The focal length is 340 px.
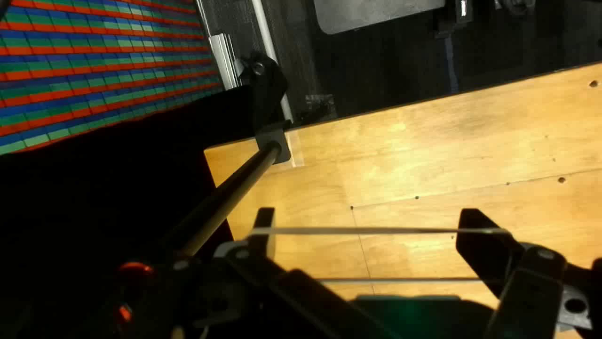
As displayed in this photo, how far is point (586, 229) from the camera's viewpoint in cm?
49.9

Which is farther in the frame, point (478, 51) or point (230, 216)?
point (478, 51)

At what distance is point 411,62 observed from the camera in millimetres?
1209

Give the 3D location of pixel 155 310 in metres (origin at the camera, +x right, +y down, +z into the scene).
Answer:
(-0.038, 0.036, 0.088)

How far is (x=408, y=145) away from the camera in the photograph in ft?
1.69

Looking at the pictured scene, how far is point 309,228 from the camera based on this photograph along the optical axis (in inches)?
23.04

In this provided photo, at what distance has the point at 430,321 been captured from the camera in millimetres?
87

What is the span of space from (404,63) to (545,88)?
0.80 meters

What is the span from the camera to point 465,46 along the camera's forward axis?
116.9 centimetres

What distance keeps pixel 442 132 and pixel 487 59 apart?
2.807 feet

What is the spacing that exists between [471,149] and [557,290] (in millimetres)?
450

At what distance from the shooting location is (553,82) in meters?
0.45

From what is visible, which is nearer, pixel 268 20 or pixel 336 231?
pixel 336 231

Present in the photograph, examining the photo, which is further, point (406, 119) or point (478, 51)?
point (478, 51)

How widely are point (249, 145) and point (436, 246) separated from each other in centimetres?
34.2

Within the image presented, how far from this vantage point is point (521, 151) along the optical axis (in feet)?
1.60

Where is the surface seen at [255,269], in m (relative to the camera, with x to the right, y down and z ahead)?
(-0.015, 0.030, 0.107)
